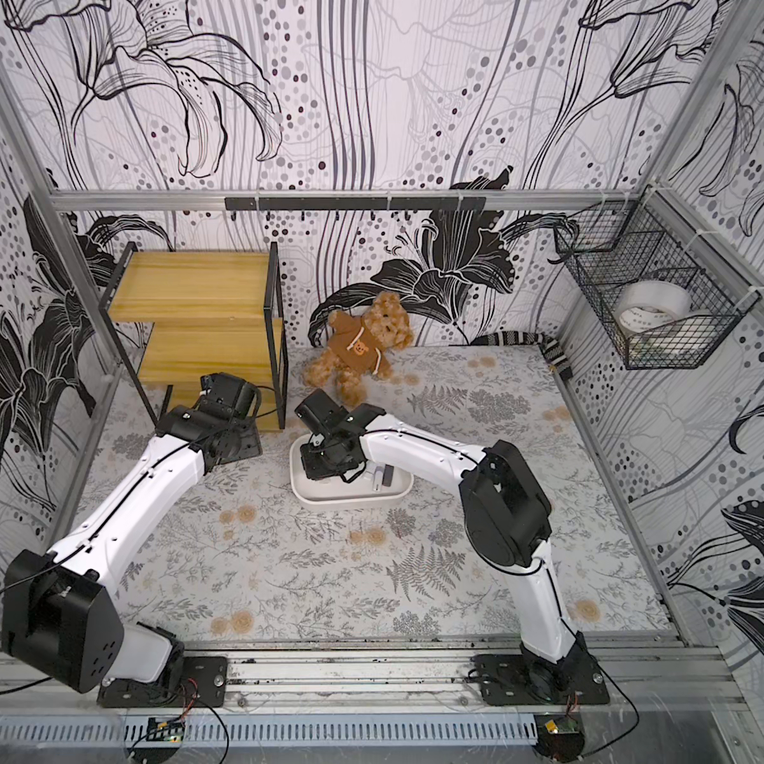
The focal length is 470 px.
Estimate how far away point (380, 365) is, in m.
1.150
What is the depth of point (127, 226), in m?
1.004
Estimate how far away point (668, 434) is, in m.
0.897
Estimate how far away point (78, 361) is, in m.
1.096
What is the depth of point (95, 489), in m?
0.989
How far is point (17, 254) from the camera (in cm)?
86.6
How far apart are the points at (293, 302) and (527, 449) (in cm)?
65.0
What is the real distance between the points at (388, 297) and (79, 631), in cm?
94.1
